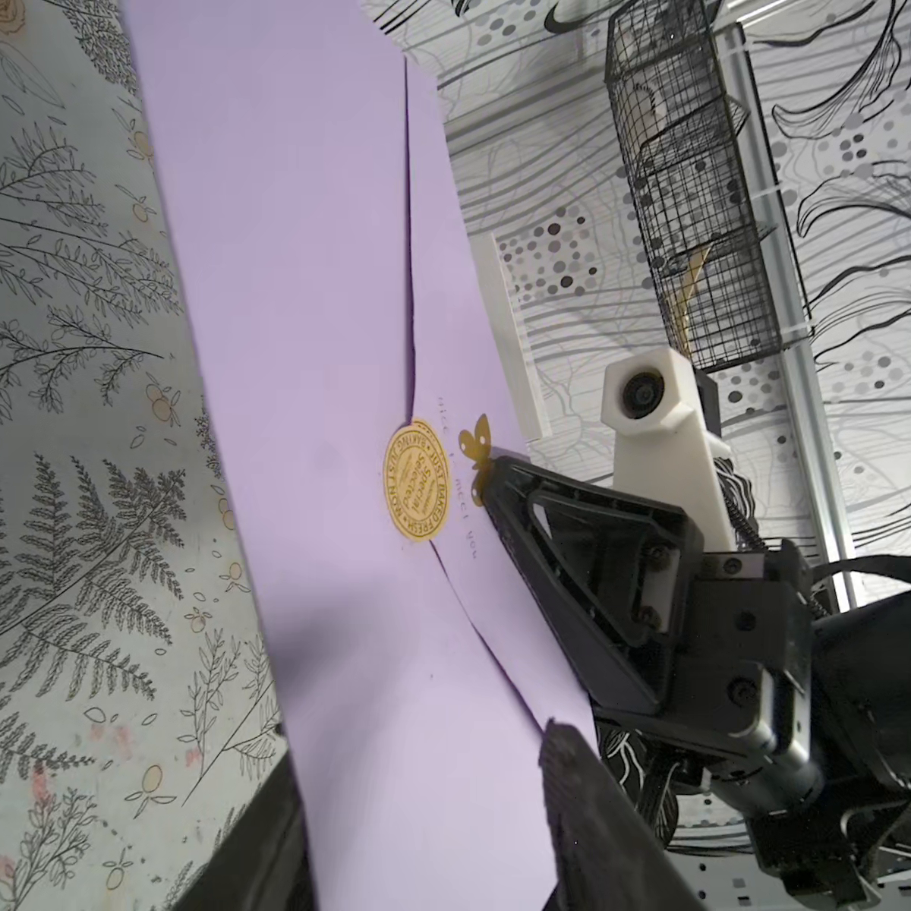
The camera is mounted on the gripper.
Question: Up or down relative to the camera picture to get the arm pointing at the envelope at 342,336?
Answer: Up.

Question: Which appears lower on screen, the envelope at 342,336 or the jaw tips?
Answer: The jaw tips.

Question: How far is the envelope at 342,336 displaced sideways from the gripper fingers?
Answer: Left 1.7 cm.

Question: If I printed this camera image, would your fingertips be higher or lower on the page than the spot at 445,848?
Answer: Higher.

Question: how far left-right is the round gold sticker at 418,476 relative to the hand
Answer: Left 0.3 cm.

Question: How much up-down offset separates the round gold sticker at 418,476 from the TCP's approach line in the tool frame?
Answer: Up 2.8 cm.

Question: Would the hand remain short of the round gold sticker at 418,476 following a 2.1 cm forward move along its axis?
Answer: Yes.

